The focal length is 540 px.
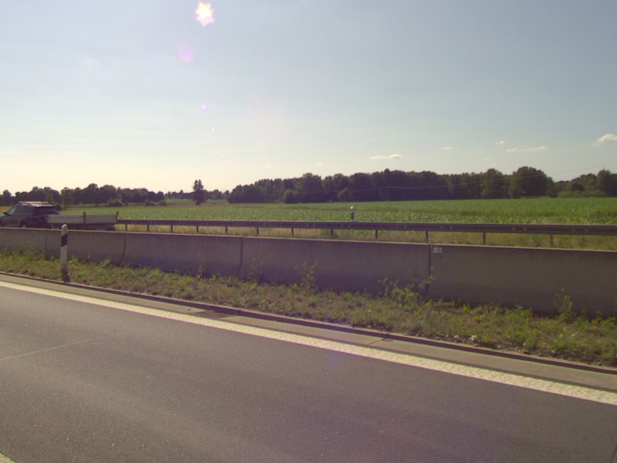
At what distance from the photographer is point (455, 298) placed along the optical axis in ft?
24.4

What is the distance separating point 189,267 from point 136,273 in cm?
120

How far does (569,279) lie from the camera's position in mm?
6897

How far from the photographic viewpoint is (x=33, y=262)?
1311cm

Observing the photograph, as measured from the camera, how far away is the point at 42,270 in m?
12.1

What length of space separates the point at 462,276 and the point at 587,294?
4.70 ft

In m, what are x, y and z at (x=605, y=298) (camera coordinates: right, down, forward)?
(3.32, 0.73, 6.66)

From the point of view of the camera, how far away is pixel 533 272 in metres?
7.09

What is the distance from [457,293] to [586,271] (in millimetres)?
1479

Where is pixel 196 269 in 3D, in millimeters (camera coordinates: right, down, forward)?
(-2180, 720, 10253)

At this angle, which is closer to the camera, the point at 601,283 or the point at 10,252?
the point at 601,283

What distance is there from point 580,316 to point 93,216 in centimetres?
2148

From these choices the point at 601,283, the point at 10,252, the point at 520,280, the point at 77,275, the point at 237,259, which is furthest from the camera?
the point at 10,252

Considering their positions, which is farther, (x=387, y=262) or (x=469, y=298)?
(x=387, y=262)

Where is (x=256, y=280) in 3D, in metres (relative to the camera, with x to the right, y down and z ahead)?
(-0.92, 0.81, 9.25)

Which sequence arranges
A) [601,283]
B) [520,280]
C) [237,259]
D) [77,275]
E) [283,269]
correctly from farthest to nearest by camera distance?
1. [77,275]
2. [237,259]
3. [283,269]
4. [520,280]
5. [601,283]

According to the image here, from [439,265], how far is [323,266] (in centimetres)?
186

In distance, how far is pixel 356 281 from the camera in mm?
8429

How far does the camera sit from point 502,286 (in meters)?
7.29

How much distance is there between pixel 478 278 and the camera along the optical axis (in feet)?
24.5

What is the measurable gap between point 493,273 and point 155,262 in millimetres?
6662

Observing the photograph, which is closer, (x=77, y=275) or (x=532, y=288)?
(x=532, y=288)

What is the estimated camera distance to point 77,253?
12.7 m
